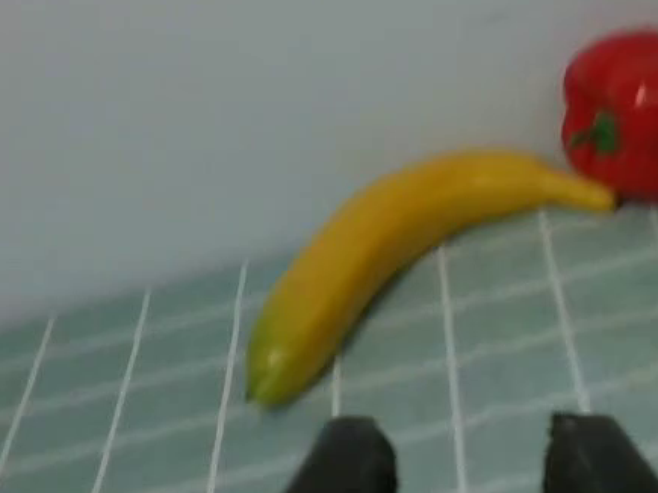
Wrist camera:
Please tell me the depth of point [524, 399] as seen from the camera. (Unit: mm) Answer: I'd estimate 501 millimetres.
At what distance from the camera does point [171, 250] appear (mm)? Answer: Its depth is about 660 millimetres.
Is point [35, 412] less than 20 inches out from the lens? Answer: no
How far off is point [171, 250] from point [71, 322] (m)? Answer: Straight line: 0.058 metres.
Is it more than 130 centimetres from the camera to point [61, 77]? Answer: no
